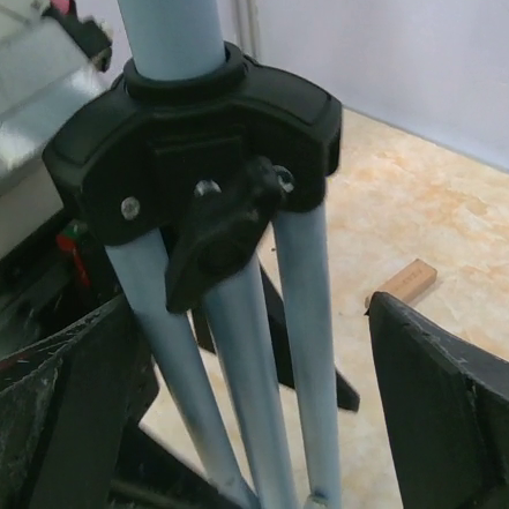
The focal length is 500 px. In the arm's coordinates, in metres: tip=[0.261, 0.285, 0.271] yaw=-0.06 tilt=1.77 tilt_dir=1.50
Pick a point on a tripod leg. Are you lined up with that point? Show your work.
Tripod leg: pixel (299, 226)
Where the gripper would land if lowered vertically: (254, 304)
Gap right in the image ≈ 0.014 m
Gap up in the image ≈ -0.010 m, ignoring height (the point only appears above the landing spot because of the viewpoint)
Image right, in the arm's axes = (cos(yaw), sin(yaw)) = (cos(-0.06), sin(-0.06)) = (0.998, -0.060)
Image up, in the arm's axes = (-sin(yaw), cos(yaw)) = (0.060, 0.998)
Move = gap right * image right + gap up * image up = 0.014 * (0.998, -0.060) + (-0.010) * (0.060, 0.998) = (0.013, -0.011) m
Goal = tip + move = (0.261, 0.285) + (0.013, -0.011) = (0.274, 0.274) m
Length of the move = sqrt(0.013^2 + (-0.011)^2) = 0.017 m
Lined up (within 0.02 m)? 0.017 < 0.02, so yes
